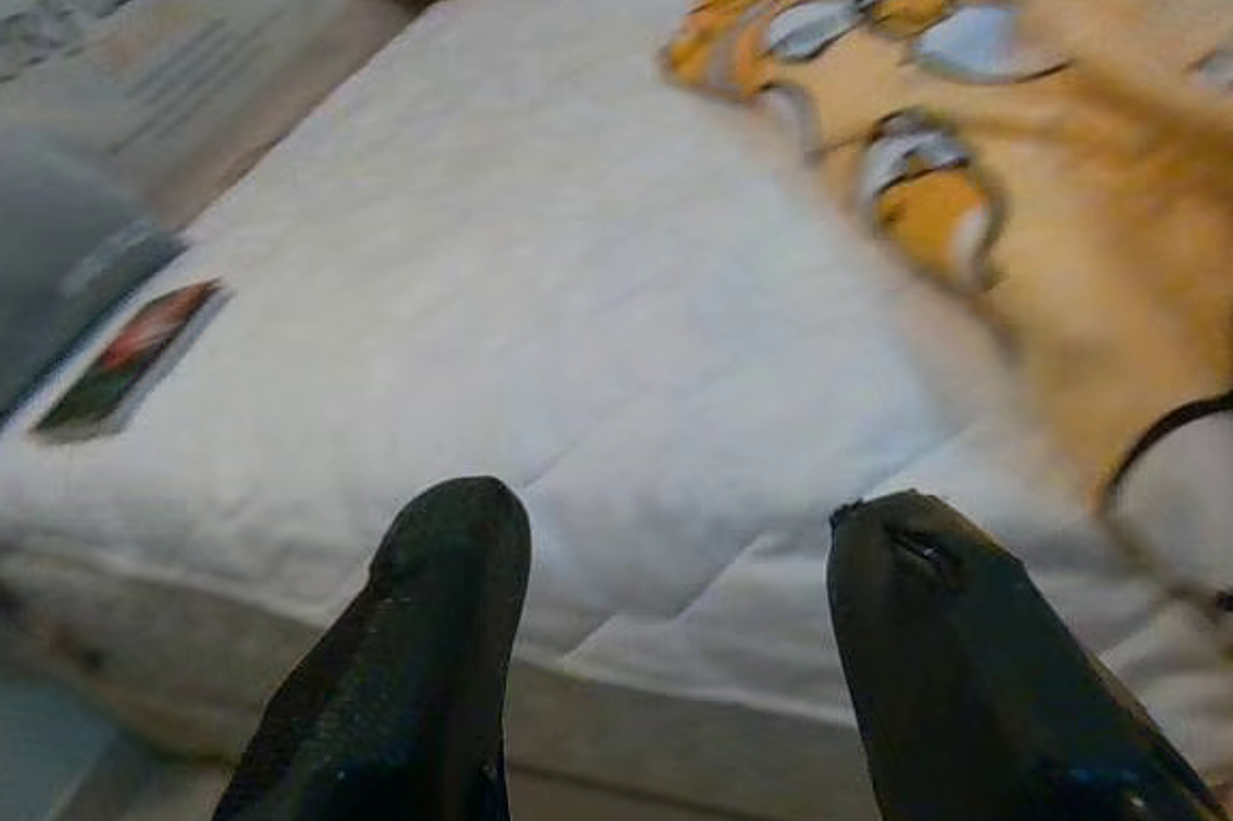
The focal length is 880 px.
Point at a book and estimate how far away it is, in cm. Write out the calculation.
Position in the image: (153, 341)
Endpoints: (66, 440), (207, 281)
Size in pixels = sqrt((207 - 66)^2 + (440 - 281)^2) = 213 px
Physical size ≈ 21.2 cm
Distance = focal length * physical size / size in pixels = 880 * 21.2 / 213 = 87.6 cm
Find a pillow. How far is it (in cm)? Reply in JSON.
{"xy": [28, 241], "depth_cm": 94.4}
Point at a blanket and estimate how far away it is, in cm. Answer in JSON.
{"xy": [1053, 123], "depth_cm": 40.4}
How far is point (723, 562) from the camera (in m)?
0.448
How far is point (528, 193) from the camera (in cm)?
76.1
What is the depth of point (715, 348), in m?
0.496
